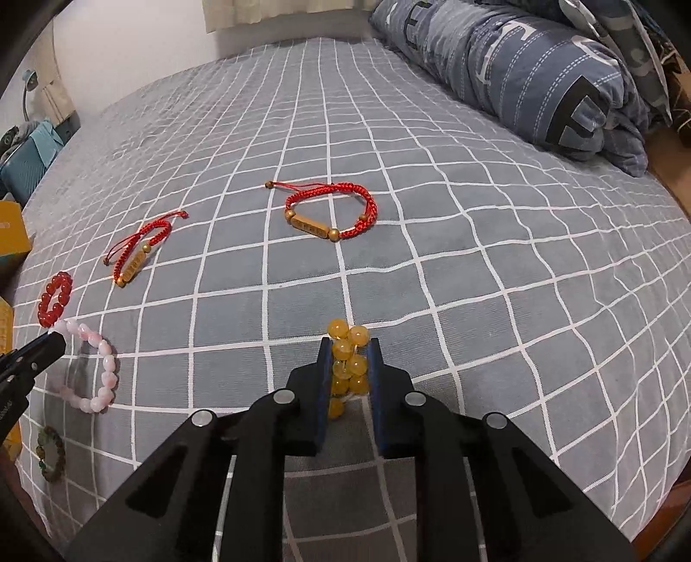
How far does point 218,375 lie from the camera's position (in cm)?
12.9

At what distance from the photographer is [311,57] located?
0.575m

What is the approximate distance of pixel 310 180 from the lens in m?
0.223

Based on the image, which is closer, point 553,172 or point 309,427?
point 309,427

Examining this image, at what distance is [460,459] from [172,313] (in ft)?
0.586

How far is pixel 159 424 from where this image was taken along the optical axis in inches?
4.25

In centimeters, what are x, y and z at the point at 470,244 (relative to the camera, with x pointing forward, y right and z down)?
(17.2, 8.2, -2.6)

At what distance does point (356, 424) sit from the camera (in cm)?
11.7

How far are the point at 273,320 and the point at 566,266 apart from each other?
0.214 metres

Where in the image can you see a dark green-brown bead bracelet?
[50,453]

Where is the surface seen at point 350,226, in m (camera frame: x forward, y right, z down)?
(0.186, -0.002, -0.039)

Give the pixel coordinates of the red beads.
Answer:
(53, 299)

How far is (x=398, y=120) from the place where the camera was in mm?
314

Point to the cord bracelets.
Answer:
[136,255]

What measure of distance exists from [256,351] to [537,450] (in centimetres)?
13.7

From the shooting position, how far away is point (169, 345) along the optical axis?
136 millimetres

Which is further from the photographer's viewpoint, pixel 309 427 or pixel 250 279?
pixel 250 279

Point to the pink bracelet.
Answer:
(106,376)

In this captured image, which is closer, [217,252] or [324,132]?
[217,252]

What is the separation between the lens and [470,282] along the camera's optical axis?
157mm

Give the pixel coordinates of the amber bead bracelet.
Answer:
(347,361)

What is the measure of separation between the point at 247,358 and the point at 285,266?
0.064 meters
